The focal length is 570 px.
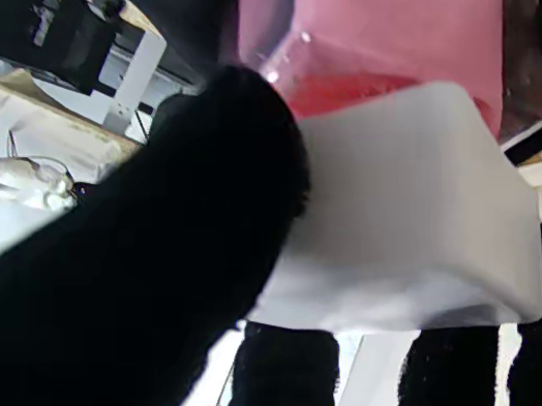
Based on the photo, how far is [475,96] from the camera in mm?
111

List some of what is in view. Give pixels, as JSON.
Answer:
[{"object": "white cap", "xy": [408, 213]}]

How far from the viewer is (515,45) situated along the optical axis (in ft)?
0.393

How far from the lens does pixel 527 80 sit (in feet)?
0.391

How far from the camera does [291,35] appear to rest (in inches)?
4.22

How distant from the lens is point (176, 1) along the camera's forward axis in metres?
0.149

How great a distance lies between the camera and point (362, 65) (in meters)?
0.106

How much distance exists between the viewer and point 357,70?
0.106m
